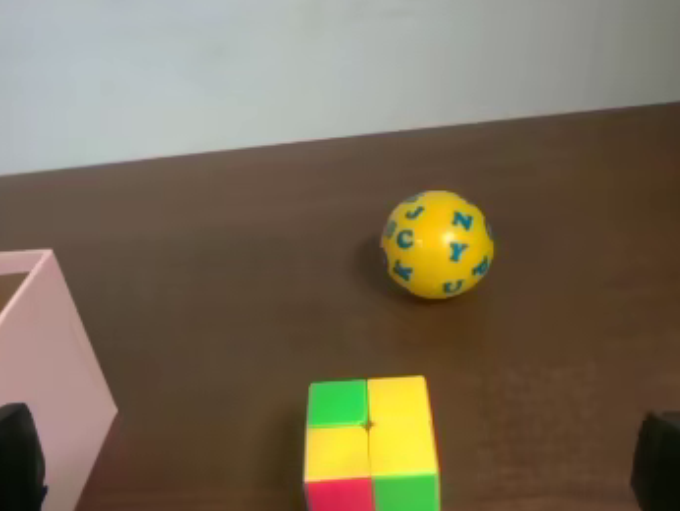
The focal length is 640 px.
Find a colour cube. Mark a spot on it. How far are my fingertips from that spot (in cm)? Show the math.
Where the fingertips would meet: at (344, 440), depth ≈ 9.5 cm
Colour cube: at (372, 460), depth ≈ 23.3 cm
Ahead = object depth - fingertip depth = 23.3 - 9.5 = 13.8 cm
Right of the fingertips ≈ 1.0 cm
Down from the fingertips ≈ 5.9 cm
Distance = sqrt(ahead^2 + right^2 + down^2) = sqrt(13.8^2 + 1.0^2 + 5.9^2) = 15.0 cm
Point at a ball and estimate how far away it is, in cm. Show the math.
Pixel: (437, 234)
Opposite edges: (382, 244), (492, 244)
Size in the image = 492 - 382 = 110 px
Real size ≈ 6.3 cm
Distance = focal length * real size / size in the image = 640 * 6.3 / 110 = 36.7 cm
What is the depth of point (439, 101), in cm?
61.9
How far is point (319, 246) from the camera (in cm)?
46.2
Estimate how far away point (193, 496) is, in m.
0.287
